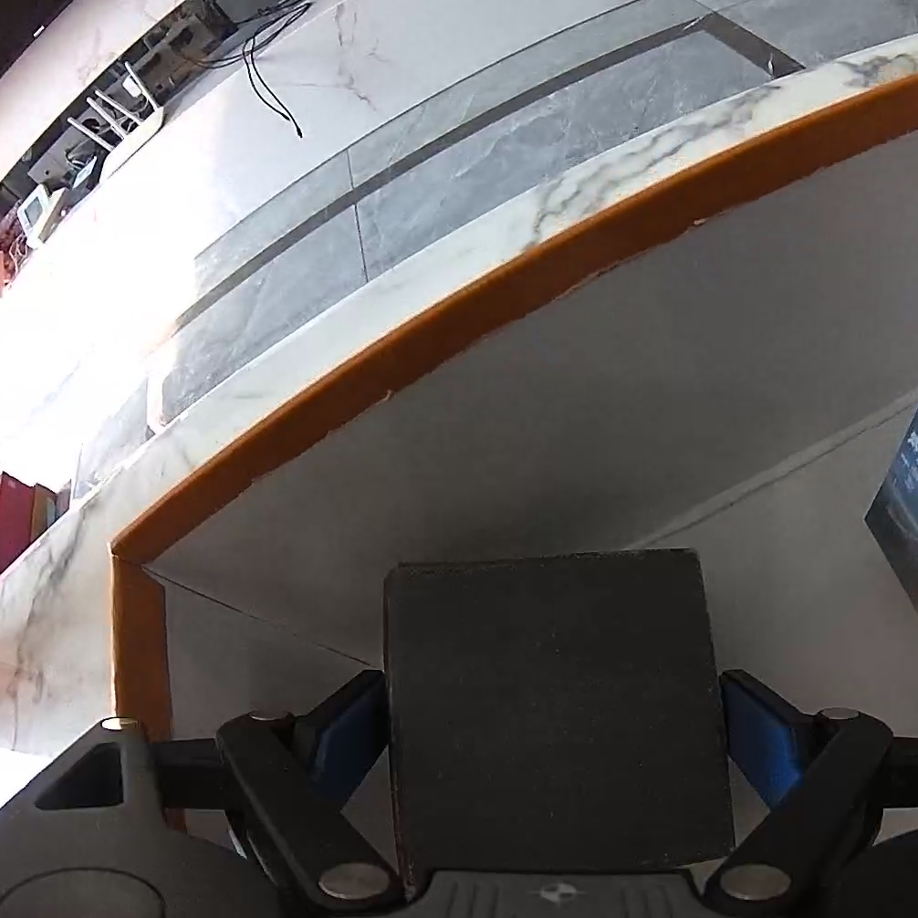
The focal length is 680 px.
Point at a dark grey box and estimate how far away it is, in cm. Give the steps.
Location: (555, 704)
Edges: (390, 731), (722, 705)
Span in pixels = √((722 - 390)² + (731 - 705)²) = 333 px
True span ≈ 6.3 cm
Depth = focal length · true span / span in pixels = 680 · 6.3 / 333 = 12.9 cm
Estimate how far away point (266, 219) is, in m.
1.296
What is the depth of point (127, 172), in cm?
111.9
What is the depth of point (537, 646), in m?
0.129
